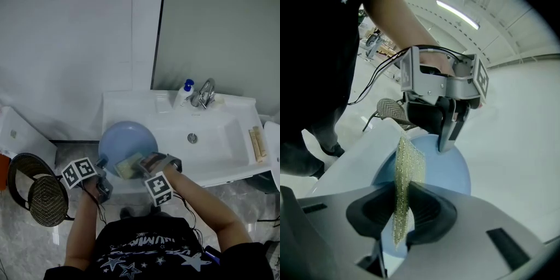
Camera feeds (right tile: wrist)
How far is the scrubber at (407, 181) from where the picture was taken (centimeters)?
9.3 centimeters
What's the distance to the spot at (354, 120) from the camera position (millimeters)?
800 millimeters
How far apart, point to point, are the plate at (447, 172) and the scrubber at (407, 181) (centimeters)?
14.9 centimeters
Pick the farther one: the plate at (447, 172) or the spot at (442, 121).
the plate at (447, 172)
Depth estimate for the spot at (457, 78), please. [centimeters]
9.0 centimeters
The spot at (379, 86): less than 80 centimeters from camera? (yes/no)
no
